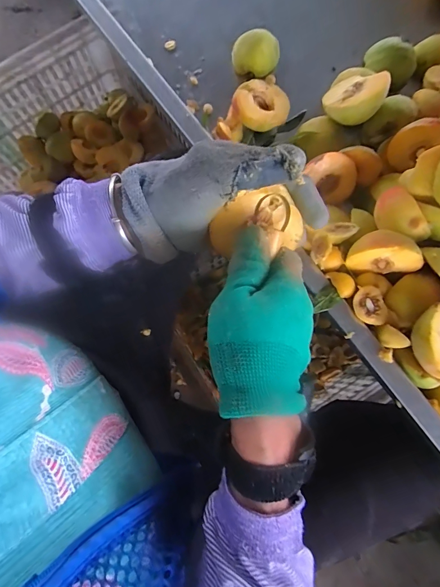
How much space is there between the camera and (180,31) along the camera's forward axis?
479 mm

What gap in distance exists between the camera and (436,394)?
13.45 inches

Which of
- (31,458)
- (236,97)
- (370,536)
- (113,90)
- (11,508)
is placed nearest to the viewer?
(11,508)

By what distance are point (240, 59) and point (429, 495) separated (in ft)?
1.742

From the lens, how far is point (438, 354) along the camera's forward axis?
296 mm

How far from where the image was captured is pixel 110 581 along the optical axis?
0.178 m

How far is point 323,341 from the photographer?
0.736m

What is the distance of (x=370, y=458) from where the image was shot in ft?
1.190

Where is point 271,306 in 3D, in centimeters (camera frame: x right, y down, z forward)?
(3.2, 0.8, 21.4)

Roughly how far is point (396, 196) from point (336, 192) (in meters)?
0.074

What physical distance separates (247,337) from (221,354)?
19 millimetres

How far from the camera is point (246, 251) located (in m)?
0.231

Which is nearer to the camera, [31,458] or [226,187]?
[31,458]

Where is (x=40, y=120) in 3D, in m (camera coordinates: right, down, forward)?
(-0.375, -0.360, 0.729)

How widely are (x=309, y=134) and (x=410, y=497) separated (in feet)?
1.300

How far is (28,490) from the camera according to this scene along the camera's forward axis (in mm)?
180

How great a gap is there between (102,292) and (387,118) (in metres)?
0.376

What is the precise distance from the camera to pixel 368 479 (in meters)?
0.352

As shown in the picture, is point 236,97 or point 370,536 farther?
point 236,97

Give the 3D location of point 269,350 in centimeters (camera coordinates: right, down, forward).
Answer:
(2.9, 3.3, 20.5)

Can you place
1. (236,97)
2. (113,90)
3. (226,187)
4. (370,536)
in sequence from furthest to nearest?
(113,90) > (236,97) > (370,536) > (226,187)

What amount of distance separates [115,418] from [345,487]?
248 mm

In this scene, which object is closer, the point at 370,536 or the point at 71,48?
the point at 370,536
